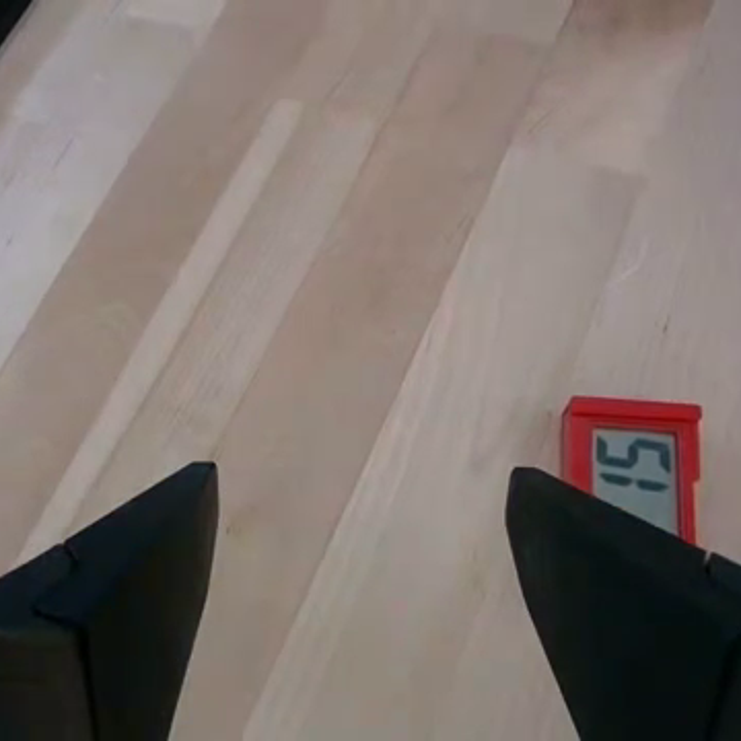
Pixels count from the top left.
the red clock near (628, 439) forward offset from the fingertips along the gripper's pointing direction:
0.074 metres
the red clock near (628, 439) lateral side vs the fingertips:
Right
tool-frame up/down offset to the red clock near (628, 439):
Down by 0.025 metres
